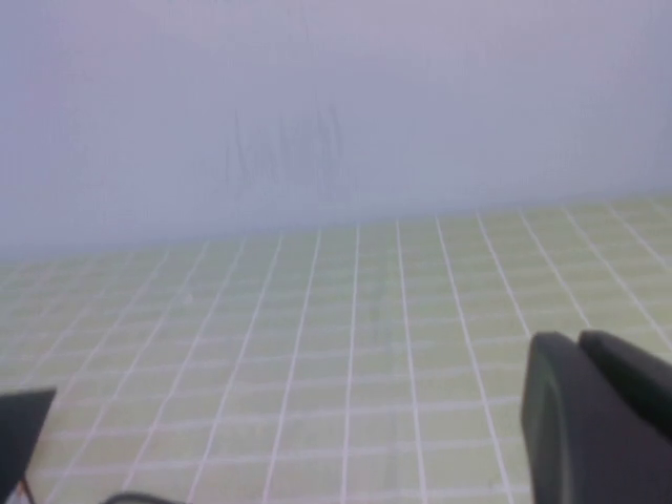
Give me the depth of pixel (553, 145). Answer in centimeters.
71.7 centimeters

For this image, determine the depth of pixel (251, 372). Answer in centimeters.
52.1 centimeters

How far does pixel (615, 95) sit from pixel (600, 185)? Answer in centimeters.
10.3 centimeters

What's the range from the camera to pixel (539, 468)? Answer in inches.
4.3 inches

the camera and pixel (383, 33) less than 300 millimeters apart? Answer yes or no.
No

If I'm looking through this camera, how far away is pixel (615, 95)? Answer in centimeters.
68.7 centimeters

